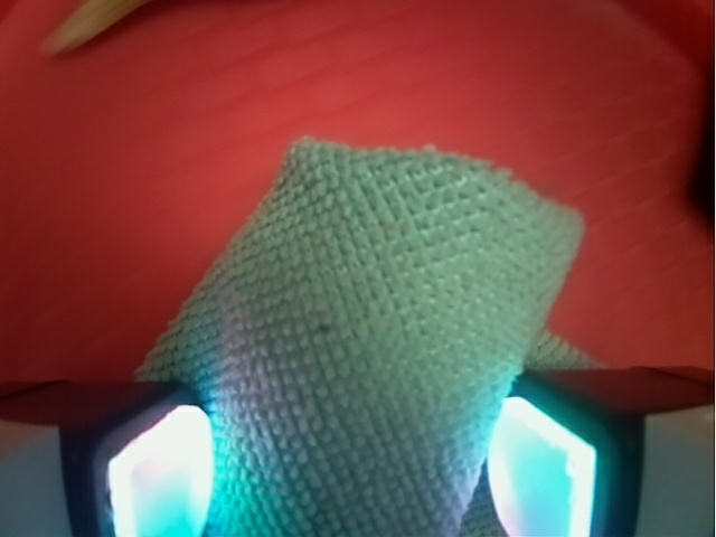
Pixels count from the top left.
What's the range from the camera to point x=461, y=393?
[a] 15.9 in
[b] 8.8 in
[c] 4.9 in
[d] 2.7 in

[d] 2.7 in

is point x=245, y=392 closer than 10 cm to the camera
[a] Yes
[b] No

[a] Yes

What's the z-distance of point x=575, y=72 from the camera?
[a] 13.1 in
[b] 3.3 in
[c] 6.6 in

[b] 3.3 in

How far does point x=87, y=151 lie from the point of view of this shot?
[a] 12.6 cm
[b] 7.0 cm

[b] 7.0 cm

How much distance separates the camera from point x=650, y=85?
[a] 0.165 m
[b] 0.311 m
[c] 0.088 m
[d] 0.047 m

[c] 0.088 m

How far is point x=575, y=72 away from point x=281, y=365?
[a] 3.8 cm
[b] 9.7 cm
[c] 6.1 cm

[b] 9.7 cm

